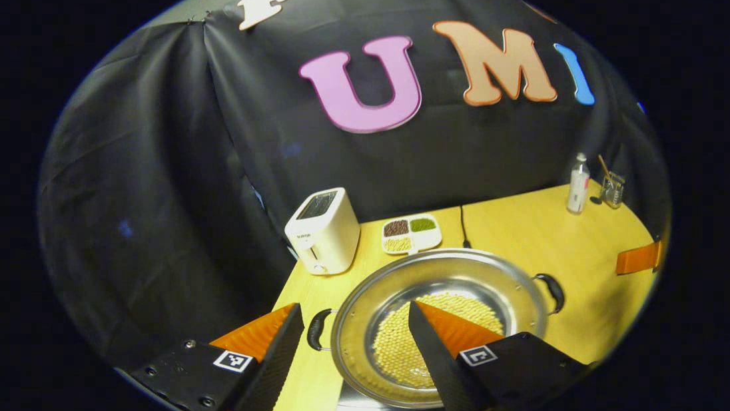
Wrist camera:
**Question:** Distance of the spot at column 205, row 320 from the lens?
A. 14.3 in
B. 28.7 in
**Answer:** A

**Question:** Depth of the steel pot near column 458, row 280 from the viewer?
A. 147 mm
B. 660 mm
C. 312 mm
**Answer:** C

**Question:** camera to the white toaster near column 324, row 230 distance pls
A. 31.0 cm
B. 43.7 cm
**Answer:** B

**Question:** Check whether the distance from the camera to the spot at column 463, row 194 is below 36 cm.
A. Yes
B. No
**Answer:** B

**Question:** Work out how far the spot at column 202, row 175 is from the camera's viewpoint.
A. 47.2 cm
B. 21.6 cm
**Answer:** A

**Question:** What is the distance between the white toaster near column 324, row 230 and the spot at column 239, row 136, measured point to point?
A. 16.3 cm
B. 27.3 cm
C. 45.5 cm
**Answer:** C

